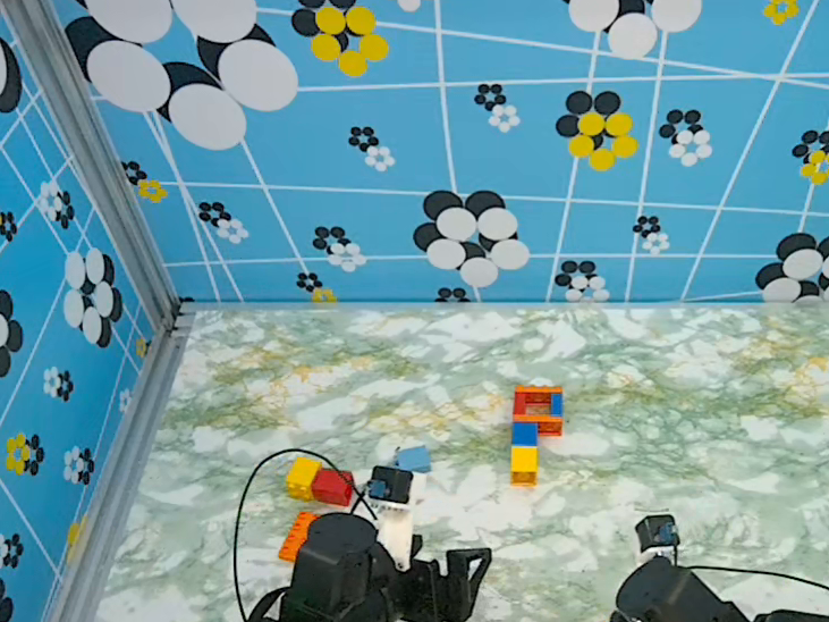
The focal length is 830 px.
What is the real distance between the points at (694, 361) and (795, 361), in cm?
13.9
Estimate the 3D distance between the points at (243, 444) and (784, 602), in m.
0.69
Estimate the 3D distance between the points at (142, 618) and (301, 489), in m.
0.22
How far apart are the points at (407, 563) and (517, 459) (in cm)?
29.4
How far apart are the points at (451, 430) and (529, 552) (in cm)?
20.0
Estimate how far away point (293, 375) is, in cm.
114.6
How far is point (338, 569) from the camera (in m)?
0.65
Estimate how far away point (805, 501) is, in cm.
101.8
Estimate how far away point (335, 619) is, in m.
0.66
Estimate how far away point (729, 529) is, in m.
0.99
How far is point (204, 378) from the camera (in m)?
1.15
